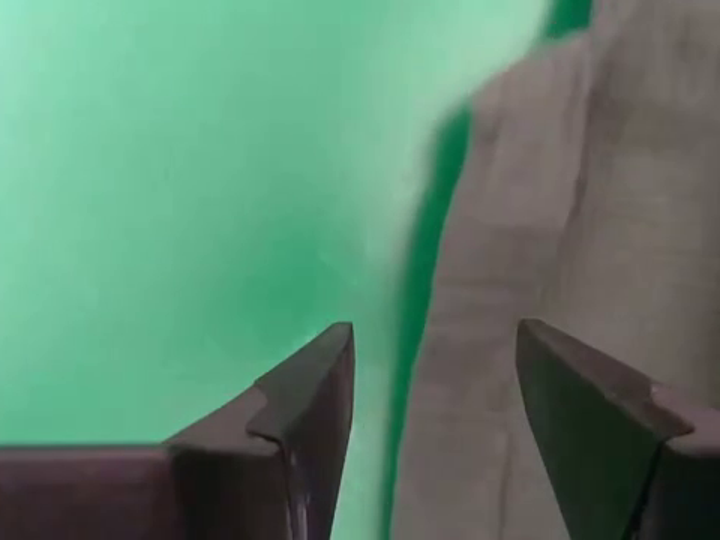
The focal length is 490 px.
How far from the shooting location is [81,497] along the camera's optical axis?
3.6cm

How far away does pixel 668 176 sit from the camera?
6.37 inches

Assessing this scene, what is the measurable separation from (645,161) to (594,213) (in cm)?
2.7

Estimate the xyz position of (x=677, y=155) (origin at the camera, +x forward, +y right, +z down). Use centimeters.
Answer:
(16.2, 11.1, -4.0)

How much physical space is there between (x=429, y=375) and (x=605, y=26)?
13.2 cm

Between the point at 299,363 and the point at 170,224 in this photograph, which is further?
the point at 170,224

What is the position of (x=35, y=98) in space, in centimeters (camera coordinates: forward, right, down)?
(15.2, -9.8, -5.2)

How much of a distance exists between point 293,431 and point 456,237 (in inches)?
4.20

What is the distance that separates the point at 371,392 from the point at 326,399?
0.093 m

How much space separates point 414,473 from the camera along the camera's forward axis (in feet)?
0.503

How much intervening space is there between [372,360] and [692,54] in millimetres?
154

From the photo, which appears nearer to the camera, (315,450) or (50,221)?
(315,450)

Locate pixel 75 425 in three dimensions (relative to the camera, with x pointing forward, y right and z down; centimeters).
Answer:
(15.7, -8.9, 4.9)

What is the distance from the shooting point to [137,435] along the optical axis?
6.27 inches

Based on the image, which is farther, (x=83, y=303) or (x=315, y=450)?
(x=83, y=303)

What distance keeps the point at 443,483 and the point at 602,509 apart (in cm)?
8.8

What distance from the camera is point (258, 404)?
0.227ft

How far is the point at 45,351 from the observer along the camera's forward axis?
15.6 cm

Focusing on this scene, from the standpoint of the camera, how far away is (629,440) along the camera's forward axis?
6.3 cm

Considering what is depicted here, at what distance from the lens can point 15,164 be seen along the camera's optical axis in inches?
5.99

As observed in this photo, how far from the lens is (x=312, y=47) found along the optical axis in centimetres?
15.9
